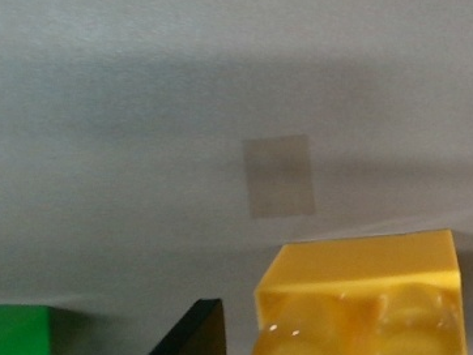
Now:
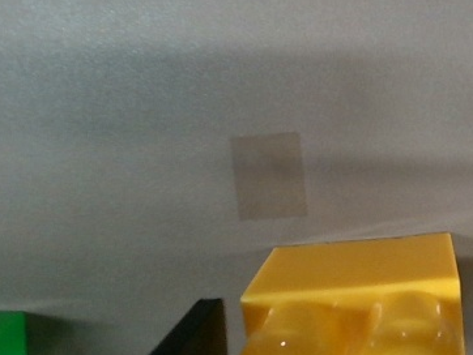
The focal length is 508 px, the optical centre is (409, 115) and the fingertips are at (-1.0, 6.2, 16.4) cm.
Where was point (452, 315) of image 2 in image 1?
[453, 305]
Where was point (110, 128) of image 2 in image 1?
[129, 132]
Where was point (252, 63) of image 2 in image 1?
[263, 70]
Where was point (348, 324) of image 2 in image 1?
[355, 313]
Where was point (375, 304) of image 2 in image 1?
[381, 295]
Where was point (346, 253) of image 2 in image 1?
[353, 249]
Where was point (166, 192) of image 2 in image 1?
[182, 192]
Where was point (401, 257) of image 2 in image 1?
[405, 252]
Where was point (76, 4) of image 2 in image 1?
[98, 15]
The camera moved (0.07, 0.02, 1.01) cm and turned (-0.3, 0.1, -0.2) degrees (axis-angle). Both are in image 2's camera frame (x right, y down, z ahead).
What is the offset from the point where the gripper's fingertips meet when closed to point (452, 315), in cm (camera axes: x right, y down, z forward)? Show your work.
Same point in image 1: (453, 305)
Lens distortion: small
With the camera's turn undone = (453, 305) rotated by (0.3, -0.1, 0.2) degrees = (451, 302)
Disparity in y = 302 - 315 = -13 px
Pixels from centre = 302 - 115 = 187 px
Depth = (focal length * move down - pixels from centre * move ahead) / disparity = (508 * 0.02 - 187 * 1.01) / (-13) = (10.16 - 188.87) / (-13) = -178.71 / (-13) = 13.7 cm
Right of the camera = (x - centre x) * depth / focal length = (452 - 409) * 13.7 / 508 = 1.2 cm
Down from the camera = (y - centre y) * depth / focal length = (315 - 115) * 13.7 / 508 = 5.4 cm
Offset = (right, down, depth) - fingertips = (1.2, 5.4, 13.7) - (-1.0, 6.2, 16.4) = (2.2, -0.8, -2.7) cm
Would closing now pinch that exact spot? maybe
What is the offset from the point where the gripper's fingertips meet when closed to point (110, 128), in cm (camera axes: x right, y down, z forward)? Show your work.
Same point in image 1: (129, 132)
Lens distortion: small
With the camera's turn undone = (129, 132) rotated by (0.3, -0.1, 0.2) degrees = (128, 128)
Disparity in x = 128 - 110 = 18 px
Pixels from centre = 128 - 409 = -281 px
Depth = (focal length * move right - pixels from centre * move ahead) / disparity = (508 * 0.07 - (-281) * 1.01) / 18 = (35.56 - (-283.81)) / 18 = 319.37 / 18 = 17.7 cm
Right of the camera = (x - centre x) * depth / focal length = (110 - 409) * 17.7 / 508 = -10.4 cm
Down from the camera = (y - centre y) * depth / focal length = (128 - 115) * 17.7 / 508 = 0.5 cm
Offset = (right, down, depth) - fingertips = (-10.4, 0.5, 17.7) - (-1.0, 6.2, 16.4) = (-9.4, -5.7, 1.3) cm
Would closing now pinch that exact spot? no
